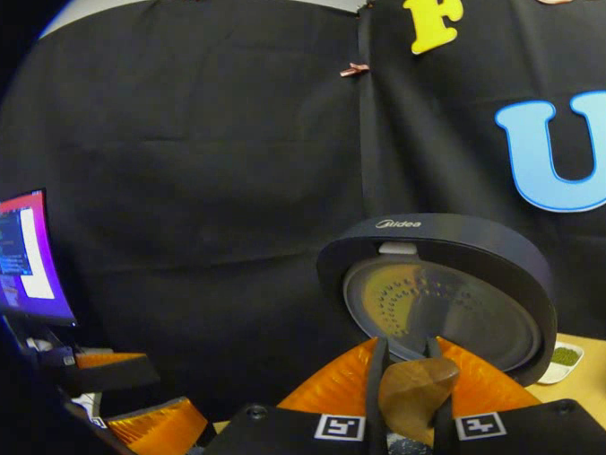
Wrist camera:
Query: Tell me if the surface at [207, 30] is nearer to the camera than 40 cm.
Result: no
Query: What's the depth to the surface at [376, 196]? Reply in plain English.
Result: Roughly 92.5 cm.
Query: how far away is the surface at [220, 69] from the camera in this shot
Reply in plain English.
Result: The surface at [220, 69] sits about 90.0 cm away.
